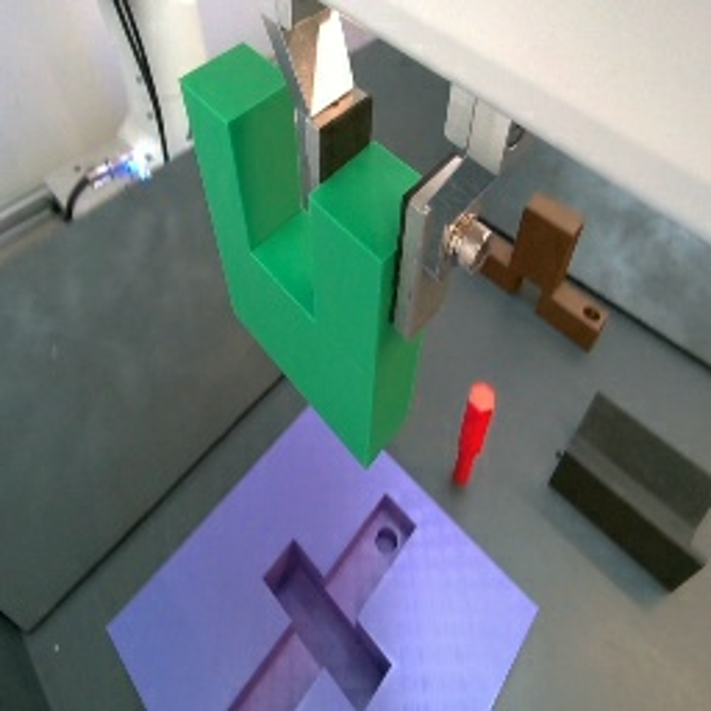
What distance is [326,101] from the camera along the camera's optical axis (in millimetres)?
132

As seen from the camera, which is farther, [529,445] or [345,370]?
[529,445]

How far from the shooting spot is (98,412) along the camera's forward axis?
39.6cm

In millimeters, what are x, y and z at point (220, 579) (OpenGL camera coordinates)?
(-98, -129, -337)

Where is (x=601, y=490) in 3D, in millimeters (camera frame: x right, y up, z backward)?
(229, -89, -389)

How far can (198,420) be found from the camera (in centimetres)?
44.5

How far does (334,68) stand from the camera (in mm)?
132

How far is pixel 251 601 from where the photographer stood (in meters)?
0.330

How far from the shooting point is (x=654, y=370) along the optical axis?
0.507 metres

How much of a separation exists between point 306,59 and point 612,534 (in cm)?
42.5

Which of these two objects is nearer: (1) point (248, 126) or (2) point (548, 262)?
(1) point (248, 126)

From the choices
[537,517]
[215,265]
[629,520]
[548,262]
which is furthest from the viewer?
[548,262]

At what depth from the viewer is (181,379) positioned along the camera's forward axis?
437 millimetres

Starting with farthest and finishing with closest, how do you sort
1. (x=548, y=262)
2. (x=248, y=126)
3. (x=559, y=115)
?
(x=548, y=262), (x=248, y=126), (x=559, y=115)

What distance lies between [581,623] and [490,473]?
123mm

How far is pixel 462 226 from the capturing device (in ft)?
0.373

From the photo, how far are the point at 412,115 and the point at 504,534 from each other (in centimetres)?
43.6

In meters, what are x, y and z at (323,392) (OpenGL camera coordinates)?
(-0.011, -0.012, -0.196)

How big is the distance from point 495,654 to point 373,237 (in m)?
0.278

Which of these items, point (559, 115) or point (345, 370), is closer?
point (559, 115)

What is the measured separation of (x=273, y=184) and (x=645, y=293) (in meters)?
0.535

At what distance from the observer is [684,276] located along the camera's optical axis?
0.517 metres

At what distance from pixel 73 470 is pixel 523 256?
1.677 feet
